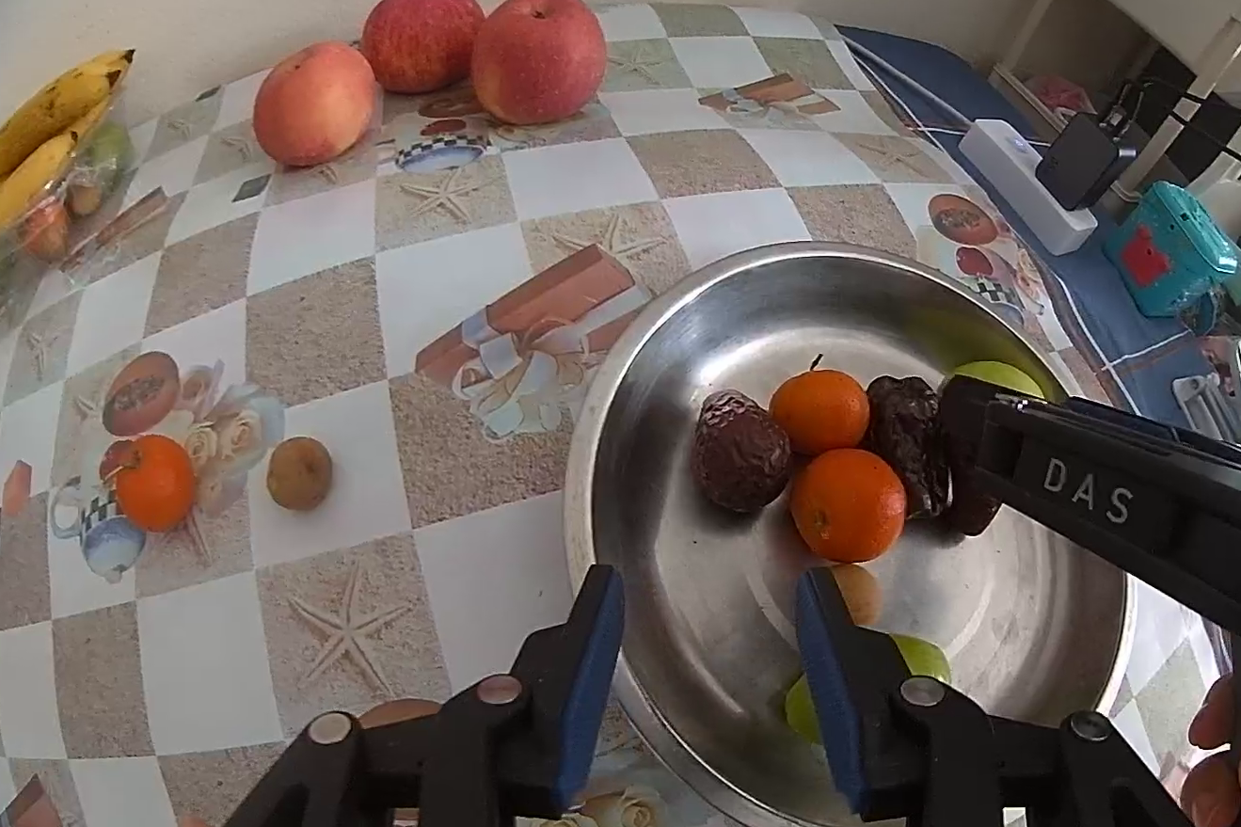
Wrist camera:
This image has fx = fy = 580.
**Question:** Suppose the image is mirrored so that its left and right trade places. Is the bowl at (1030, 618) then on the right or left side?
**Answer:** left

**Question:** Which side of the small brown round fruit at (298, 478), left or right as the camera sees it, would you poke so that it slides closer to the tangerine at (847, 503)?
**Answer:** left

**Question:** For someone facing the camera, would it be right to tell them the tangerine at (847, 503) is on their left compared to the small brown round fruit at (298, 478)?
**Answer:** yes

